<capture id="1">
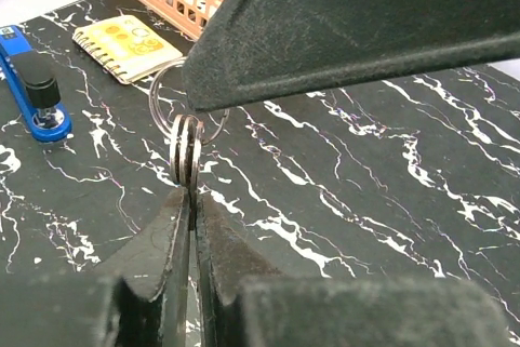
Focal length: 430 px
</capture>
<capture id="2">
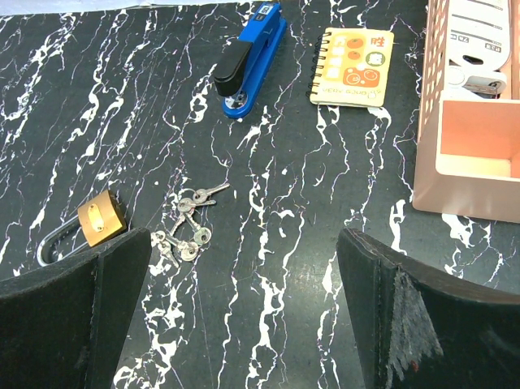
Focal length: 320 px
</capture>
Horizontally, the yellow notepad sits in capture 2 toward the right.
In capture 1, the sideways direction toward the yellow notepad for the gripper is left.
